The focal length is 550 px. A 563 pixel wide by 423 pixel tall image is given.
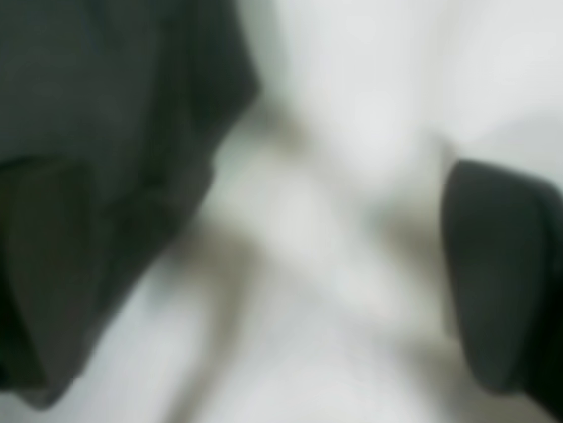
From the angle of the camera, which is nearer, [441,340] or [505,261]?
[505,261]

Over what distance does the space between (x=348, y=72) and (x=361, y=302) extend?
0.06 m

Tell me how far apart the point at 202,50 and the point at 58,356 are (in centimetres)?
7.5

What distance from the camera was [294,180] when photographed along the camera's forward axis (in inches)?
5.72

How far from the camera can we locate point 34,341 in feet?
0.26

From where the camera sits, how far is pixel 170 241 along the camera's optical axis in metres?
0.14

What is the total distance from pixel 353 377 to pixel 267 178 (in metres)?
0.06

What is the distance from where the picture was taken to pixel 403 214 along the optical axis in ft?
0.44

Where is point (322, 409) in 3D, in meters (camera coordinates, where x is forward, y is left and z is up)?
(0.144, -0.011, -0.052)

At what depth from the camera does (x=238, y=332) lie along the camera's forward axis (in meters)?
0.15

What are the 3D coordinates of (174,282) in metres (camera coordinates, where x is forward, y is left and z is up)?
(0.154, 0.030, -0.020)

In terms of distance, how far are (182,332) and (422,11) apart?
107mm

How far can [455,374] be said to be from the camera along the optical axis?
0.431ft

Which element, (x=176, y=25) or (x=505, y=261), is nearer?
(x=505, y=261)

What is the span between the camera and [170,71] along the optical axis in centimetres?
12.9

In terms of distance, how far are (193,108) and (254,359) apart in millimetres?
70

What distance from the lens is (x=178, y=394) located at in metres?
0.16

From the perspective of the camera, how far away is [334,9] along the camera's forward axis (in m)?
0.14

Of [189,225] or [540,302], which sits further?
[189,225]

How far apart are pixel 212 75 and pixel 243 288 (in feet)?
0.19

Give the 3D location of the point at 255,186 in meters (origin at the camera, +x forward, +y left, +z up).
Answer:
(0.150, 0.007, 0.007)
